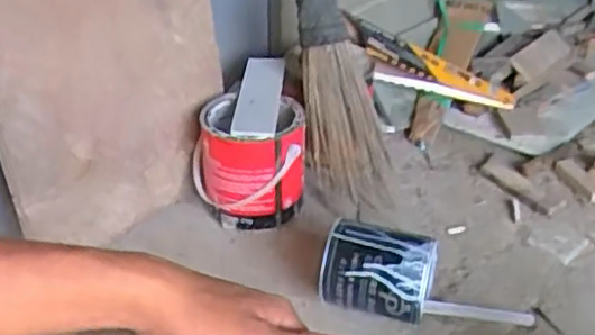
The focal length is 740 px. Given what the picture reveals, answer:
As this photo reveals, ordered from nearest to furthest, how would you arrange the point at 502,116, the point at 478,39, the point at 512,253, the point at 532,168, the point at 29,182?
the point at 29,182 → the point at 512,253 → the point at 532,168 → the point at 502,116 → the point at 478,39

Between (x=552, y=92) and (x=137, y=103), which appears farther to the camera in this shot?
(x=552, y=92)

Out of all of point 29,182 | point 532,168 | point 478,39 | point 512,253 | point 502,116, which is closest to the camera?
point 29,182

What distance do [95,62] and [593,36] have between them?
1170mm

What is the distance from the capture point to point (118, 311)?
42.1 centimetres

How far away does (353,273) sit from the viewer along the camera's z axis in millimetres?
887

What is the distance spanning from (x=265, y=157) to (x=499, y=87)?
0.61 metres

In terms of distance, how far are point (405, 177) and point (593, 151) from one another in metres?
0.33

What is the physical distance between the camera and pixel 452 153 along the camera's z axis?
1.28 meters

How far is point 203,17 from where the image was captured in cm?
111.8

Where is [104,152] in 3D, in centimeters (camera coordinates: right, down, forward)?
(-27.3, -2.1, 103.0)

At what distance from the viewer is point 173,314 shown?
42.5 centimetres

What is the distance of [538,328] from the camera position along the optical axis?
91.8 cm

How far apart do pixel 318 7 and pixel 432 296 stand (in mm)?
444

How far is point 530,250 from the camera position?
1.06 meters

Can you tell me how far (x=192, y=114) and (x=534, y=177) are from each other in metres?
0.55

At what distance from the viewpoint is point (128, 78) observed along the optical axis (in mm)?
1049

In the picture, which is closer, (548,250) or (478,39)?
(548,250)

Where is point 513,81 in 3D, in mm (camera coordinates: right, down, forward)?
(420, -167, 1460)

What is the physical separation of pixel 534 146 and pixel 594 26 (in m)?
0.59

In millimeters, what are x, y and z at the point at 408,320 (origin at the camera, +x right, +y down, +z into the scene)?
(131, 183, 892)

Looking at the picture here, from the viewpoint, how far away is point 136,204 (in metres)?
1.07

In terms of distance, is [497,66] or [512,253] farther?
[497,66]
